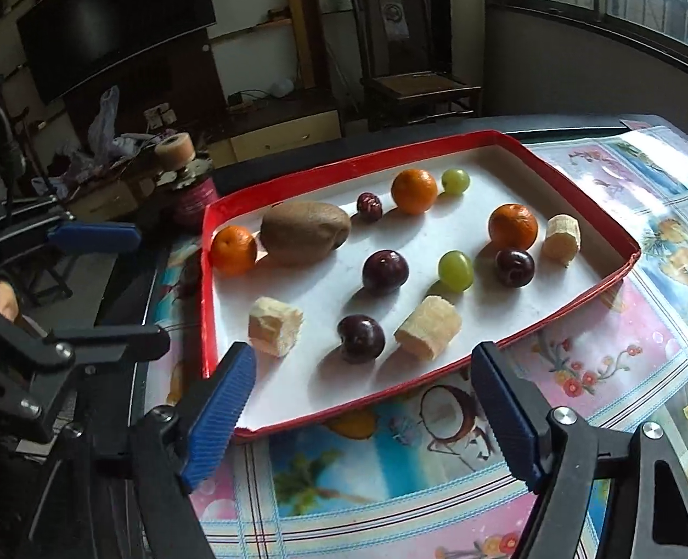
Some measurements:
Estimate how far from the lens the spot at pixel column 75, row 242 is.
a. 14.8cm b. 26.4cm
a
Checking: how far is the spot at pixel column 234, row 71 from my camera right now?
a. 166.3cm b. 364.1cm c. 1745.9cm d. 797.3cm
a
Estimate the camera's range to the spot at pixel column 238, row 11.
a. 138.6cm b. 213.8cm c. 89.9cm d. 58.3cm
a
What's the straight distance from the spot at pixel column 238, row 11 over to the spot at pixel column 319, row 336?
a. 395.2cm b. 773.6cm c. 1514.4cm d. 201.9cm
d
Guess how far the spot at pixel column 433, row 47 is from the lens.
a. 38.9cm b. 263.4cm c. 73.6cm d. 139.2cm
d
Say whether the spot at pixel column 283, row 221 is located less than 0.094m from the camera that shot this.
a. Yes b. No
b
